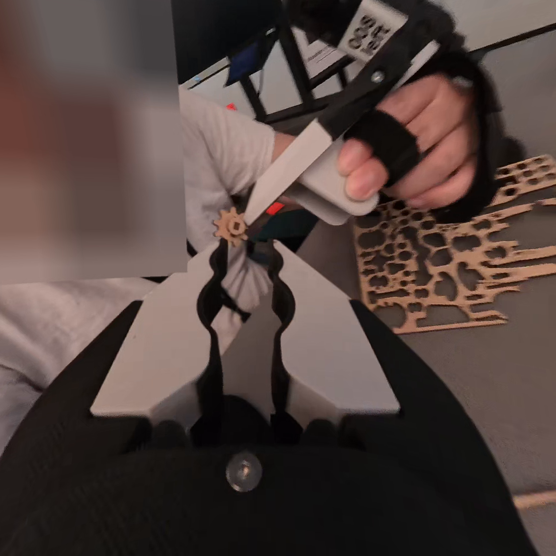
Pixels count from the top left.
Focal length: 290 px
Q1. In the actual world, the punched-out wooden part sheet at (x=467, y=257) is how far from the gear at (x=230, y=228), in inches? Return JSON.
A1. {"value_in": 8.9}

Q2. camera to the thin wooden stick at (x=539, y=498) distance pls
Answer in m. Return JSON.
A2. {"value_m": 0.173}

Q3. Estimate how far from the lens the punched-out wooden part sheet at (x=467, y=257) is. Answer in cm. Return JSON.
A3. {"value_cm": 27.9}

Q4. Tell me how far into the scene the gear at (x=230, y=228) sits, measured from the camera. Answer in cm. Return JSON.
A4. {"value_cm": 16.2}

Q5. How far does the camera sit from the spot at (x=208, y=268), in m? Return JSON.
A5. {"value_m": 0.108}

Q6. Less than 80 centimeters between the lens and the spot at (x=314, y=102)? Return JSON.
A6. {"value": false}

